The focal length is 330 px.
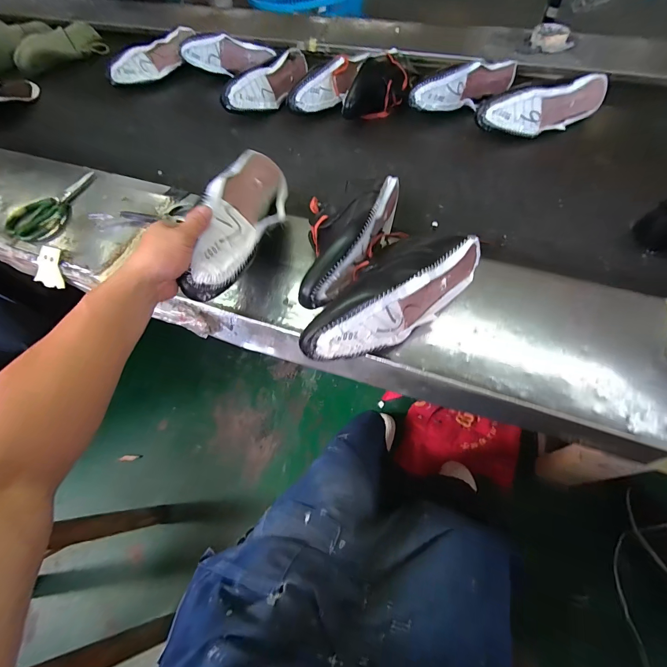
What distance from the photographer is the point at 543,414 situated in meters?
0.42

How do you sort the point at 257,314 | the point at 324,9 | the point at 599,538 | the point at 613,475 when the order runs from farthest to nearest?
1. the point at 324,9
2. the point at 599,538
3. the point at 613,475
4. the point at 257,314

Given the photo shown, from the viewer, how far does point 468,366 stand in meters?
0.44

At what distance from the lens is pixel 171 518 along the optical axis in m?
0.93

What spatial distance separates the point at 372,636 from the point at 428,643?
0.235ft

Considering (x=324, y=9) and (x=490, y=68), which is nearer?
(x=490, y=68)

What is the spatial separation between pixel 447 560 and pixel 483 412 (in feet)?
0.72

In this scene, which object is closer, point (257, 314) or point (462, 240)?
point (462, 240)

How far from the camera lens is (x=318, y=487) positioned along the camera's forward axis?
0.53 metres

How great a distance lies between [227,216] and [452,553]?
55.4cm

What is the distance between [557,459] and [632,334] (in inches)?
19.50

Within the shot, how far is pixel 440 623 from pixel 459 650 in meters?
0.03

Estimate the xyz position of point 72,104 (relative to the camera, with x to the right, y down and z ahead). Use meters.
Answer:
(-0.701, -0.615, 0.893)

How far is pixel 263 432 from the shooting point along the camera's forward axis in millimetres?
1058

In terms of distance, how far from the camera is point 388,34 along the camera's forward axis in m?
0.92

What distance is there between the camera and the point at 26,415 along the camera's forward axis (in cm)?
28.2

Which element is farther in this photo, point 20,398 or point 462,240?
point 462,240

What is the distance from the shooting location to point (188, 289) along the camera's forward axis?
0.40 meters

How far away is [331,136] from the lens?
79.9cm

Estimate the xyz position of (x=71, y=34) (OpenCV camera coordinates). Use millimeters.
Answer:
(-741, -845, 941)

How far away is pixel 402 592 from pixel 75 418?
462 mm

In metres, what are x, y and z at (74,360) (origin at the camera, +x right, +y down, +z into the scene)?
(-0.243, 0.025, 0.312)

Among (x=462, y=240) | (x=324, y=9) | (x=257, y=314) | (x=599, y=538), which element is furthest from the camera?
(x=324, y=9)
